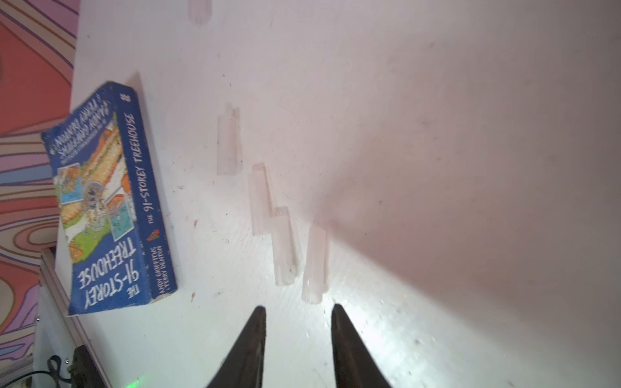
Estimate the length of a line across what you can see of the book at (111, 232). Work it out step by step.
Physical span ≈ 19.4 cm
Edges: (90, 96), (123, 307)
Apparent span = √((123 − 90)² + (307 − 96)²) = 214 px
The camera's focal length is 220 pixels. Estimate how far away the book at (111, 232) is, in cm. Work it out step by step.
Distance from the camera = focal length × physical span ÷ apparent span = 220 × 19.4 ÷ 214 = 19.9 cm
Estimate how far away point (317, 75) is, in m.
0.129
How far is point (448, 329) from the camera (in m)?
0.104
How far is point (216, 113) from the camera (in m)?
0.171
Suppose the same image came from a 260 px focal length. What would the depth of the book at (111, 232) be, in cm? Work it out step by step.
Distance from the camera = focal length × physical span ÷ apparent span = 260 × 19.4 ÷ 214 = 23.6 cm
